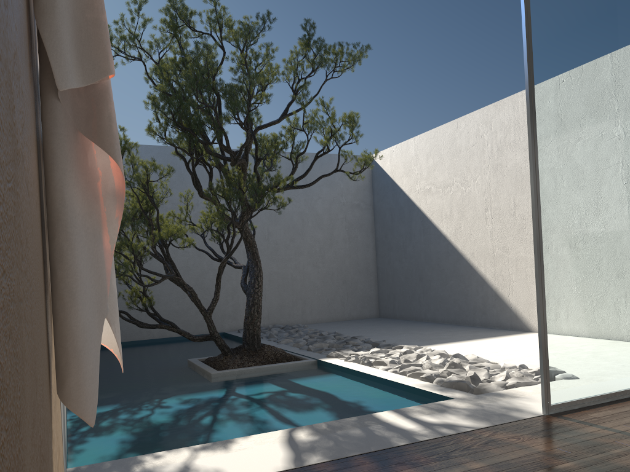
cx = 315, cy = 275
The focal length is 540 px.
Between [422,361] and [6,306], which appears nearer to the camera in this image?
[6,306]

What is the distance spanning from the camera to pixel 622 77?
10.3 feet

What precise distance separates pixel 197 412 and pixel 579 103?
2.92m

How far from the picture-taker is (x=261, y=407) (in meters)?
3.55

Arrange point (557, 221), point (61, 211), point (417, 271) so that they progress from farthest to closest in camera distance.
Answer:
point (417, 271) > point (557, 221) > point (61, 211)

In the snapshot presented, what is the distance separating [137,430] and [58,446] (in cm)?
182

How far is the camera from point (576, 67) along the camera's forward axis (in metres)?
3.00

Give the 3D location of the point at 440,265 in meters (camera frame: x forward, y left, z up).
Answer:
(7.68, -1.77, 0.14)

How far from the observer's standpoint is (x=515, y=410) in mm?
2951

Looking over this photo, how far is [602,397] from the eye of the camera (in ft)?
9.90

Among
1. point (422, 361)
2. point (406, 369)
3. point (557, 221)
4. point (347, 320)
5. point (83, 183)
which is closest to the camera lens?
point (83, 183)

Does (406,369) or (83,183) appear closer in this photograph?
(83,183)

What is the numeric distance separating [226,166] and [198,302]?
1.26m

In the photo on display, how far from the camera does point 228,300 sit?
26.8 feet

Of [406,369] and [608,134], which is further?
[406,369]

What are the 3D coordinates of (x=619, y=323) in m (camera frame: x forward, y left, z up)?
(3.10, -1.73, -0.27)

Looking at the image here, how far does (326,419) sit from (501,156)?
4.59 m

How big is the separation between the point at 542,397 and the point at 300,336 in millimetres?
4257

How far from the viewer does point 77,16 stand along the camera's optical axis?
1.09 m

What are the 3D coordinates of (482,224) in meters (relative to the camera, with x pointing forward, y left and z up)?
(6.87, -2.12, 0.64)

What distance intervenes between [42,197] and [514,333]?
19.1ft

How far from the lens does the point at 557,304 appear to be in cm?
290

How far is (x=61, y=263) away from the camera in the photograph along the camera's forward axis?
108cm
